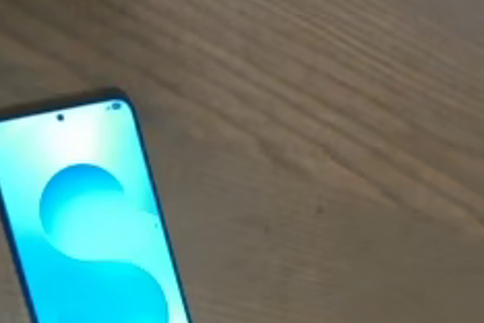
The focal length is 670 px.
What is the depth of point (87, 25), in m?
0.326
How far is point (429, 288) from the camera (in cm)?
42.7
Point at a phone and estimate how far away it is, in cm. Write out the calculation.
Pixel: (63, 143)
Endpoints: (23, 285), (168, 244)
Apparent size = √((168 − 23)² + (285 − 244)²) = 151 px
Real size ≈ 7.2 cm
Depth = focal length × real size / apparent size = 670 × 7.2 / 151 = 31.9 cm
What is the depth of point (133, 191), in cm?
32.3
